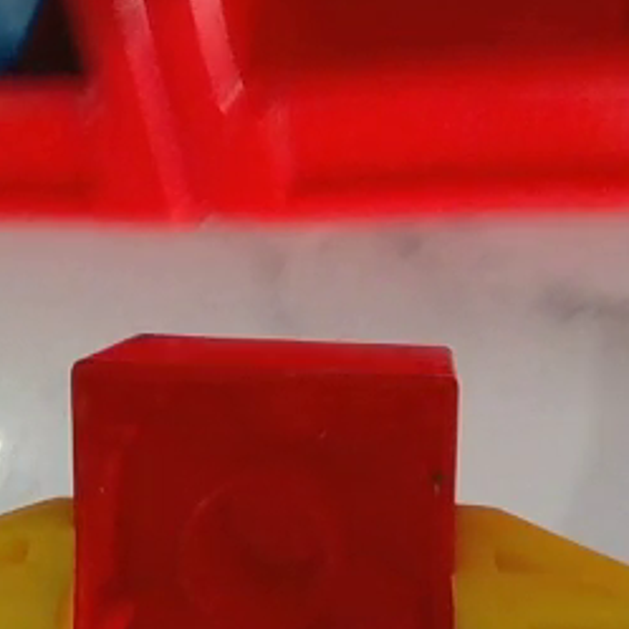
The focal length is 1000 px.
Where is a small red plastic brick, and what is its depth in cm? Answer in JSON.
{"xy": [263, 486], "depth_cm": 7.7}
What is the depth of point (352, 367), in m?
0.079
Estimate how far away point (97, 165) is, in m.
0.159
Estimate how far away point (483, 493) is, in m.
0.175
